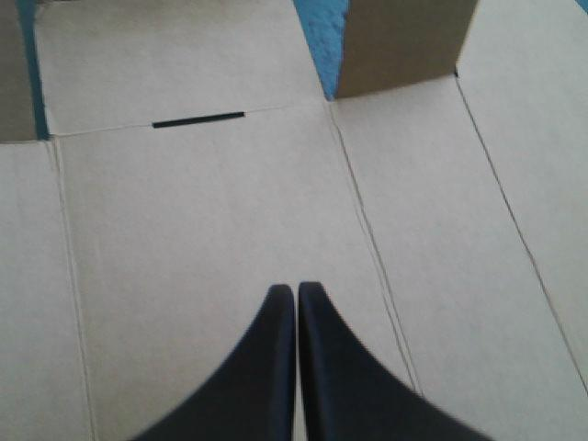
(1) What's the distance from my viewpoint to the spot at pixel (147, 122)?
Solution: 293mm.
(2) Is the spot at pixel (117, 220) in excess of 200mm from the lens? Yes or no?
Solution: Yes.
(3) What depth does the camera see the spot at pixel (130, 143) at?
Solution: 286mm.
